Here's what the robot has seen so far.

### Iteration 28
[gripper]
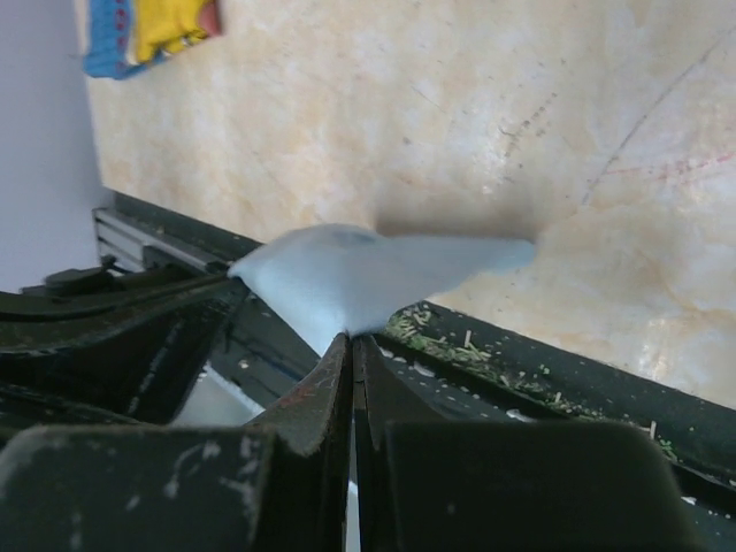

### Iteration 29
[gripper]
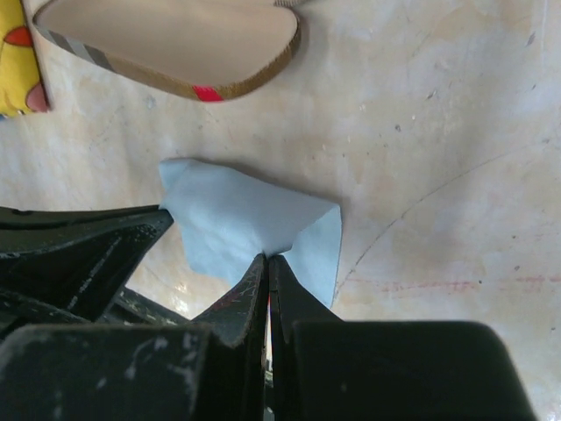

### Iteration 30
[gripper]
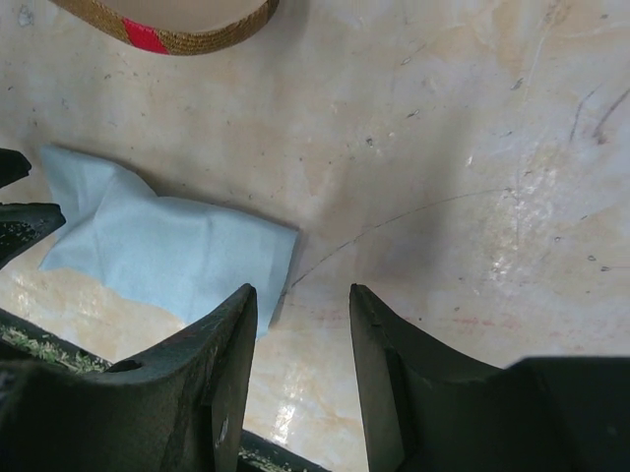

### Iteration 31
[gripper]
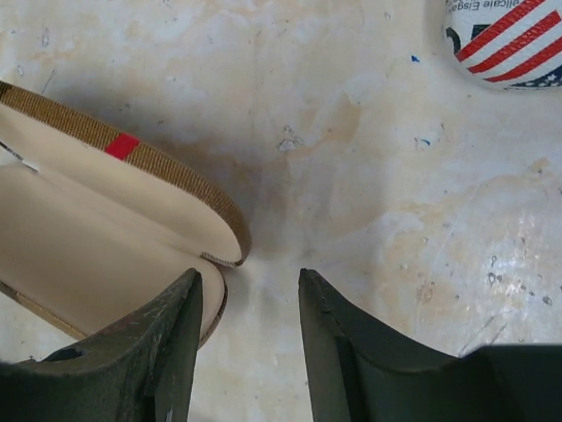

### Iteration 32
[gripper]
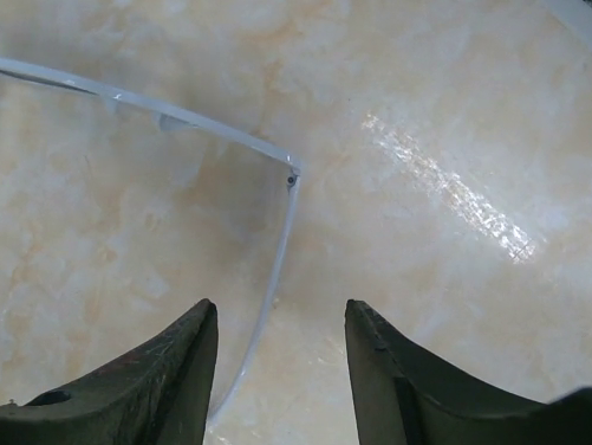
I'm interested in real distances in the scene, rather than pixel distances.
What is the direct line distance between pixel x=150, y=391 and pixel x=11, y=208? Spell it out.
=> Seven inches
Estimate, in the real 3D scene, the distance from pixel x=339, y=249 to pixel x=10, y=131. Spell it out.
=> Six inches
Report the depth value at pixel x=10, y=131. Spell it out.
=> Nine inches
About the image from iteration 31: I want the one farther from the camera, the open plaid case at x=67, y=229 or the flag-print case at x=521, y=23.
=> The open plaid case
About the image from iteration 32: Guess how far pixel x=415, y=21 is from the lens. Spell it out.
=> Eight inches
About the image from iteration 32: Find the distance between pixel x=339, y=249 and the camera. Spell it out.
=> Nine inches
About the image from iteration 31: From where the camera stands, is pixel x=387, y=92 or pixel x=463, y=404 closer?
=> Pixel x=463, y=404
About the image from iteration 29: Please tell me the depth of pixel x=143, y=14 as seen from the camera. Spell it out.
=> Eight inches
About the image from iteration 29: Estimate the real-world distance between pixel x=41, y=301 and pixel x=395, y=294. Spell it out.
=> Seven inches
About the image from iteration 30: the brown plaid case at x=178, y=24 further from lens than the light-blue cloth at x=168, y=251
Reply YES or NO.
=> NO
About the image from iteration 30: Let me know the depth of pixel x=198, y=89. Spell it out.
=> Six inches
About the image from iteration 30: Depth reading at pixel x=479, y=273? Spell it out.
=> Six inches
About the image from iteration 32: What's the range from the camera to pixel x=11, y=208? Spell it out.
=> Nine inches
